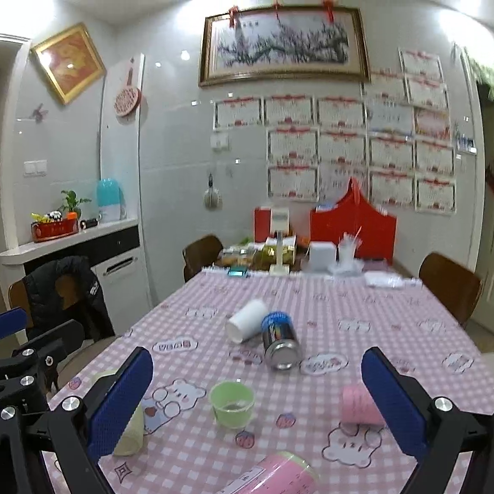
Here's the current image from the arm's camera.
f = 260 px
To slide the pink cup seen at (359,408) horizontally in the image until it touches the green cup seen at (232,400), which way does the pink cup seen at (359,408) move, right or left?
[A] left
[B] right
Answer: [A] left
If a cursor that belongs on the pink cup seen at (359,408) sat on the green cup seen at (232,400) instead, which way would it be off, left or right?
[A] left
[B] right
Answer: [A] left
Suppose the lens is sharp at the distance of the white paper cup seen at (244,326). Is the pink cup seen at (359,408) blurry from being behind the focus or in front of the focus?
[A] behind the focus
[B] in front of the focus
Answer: [B] in front of the focus
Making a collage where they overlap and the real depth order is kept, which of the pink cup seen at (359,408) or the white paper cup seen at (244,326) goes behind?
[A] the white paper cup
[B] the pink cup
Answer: [A] the white paper cup
